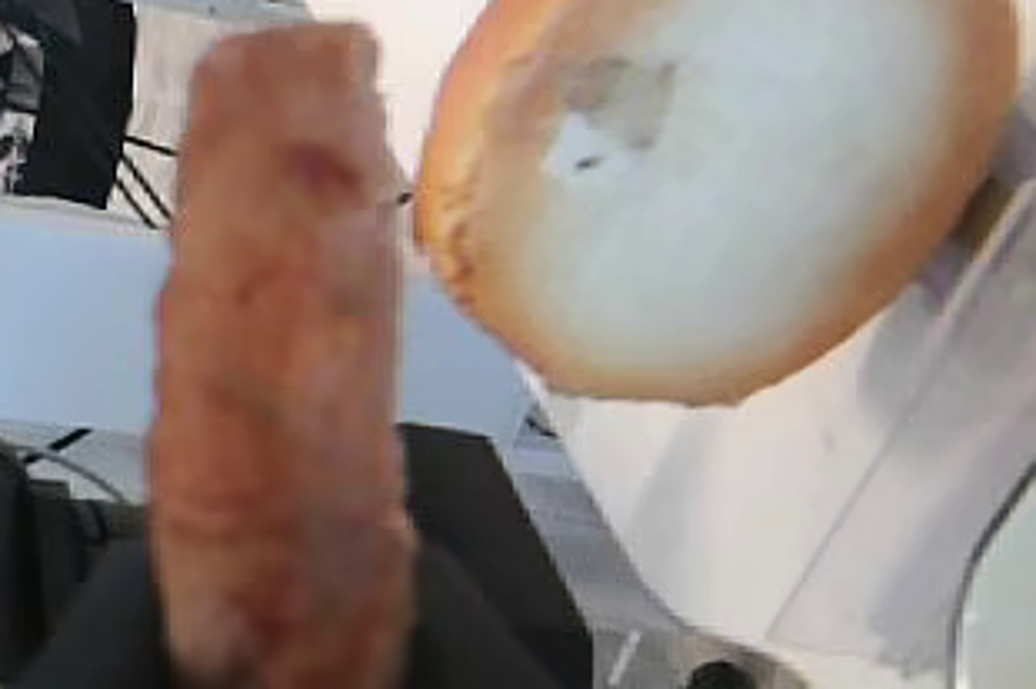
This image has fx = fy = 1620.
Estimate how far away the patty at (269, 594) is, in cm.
9.7
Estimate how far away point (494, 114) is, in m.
0.243
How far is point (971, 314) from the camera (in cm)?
27.8
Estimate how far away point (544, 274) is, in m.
0.260
